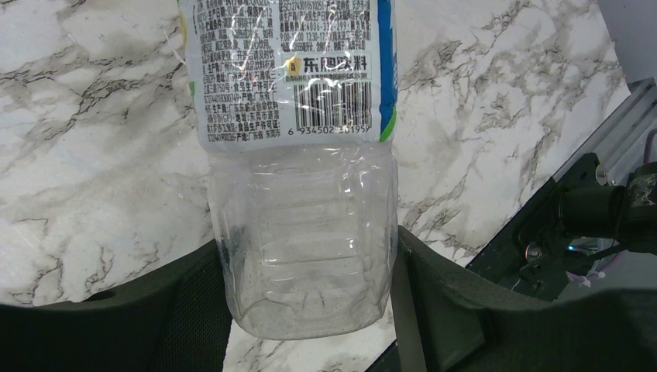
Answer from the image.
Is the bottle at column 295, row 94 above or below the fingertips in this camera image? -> Above.
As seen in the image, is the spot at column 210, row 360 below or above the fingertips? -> Below.
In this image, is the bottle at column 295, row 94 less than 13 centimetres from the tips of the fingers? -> Yes.
